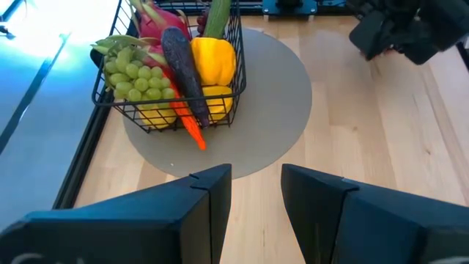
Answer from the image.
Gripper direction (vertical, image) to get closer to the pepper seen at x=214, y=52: up.
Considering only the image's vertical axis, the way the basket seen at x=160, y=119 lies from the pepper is down.
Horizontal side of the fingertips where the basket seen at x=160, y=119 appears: left
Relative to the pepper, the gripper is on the right.
